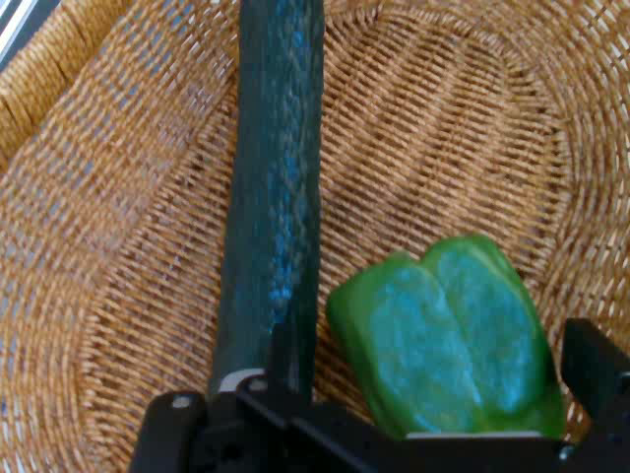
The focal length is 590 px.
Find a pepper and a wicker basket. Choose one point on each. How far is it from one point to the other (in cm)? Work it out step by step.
Pepper: at (440, 335), depth ≈ 19.1 cm
Wicker basket: at (475, 113), depth ≈ 29.3 cm
Offset in the image plane ≈ 10.0 cm
Depth offset = 29.3 − 19.1 = 10.2 cm
Distance = √(offset in the image plane² + depth offset²) = √(10.0² + 10.2²) = 14.3 cm
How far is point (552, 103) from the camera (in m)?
0.290
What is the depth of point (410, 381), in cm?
18.7
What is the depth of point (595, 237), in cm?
26.1
